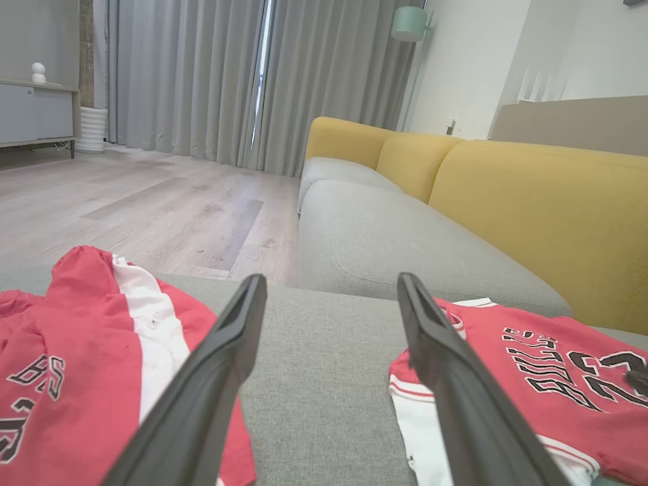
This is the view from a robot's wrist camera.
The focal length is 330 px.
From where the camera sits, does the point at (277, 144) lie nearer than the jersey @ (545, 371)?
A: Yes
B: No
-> B
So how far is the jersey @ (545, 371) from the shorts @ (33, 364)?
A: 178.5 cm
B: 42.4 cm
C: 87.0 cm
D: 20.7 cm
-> B
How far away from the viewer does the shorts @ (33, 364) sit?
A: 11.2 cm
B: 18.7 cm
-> B
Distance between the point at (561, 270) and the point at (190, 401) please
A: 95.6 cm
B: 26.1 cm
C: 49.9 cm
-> A
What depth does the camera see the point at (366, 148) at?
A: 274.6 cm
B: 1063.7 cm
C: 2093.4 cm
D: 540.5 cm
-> A
